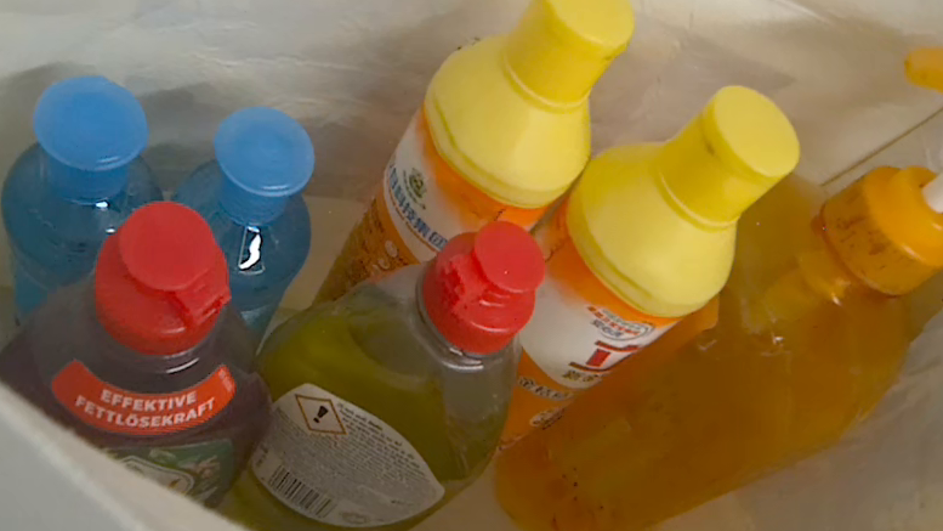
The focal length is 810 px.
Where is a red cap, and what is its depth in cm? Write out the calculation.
Pixel: (159, 278)
Endpoints: (123, 343), (201, 216)
Apparent span = sqrt((201 - 123)^2 + (343 - 216)^2) = 149 px
Actual span: about 3.4 cm
Distance = focal length * actual span / apparent span = 810 * 3.4 / 149 = 18.5 cm
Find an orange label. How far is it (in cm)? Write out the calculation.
Pixel: (119, 410)
Endpoints: (54, 396), (228, 402)
Apparent span = sqrt((228 - 54)^2 + (402 - 396)^2) = 174 px
Actual span: about 4.4 cm
Distance = focal length * actual span / apparent span = 810 * 4.4 / 174 = 20.5 cm
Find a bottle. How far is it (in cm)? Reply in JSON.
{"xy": [710, 414], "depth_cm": 28.7}
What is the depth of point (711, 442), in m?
0.292
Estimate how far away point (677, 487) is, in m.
0.311
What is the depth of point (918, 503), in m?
0.284
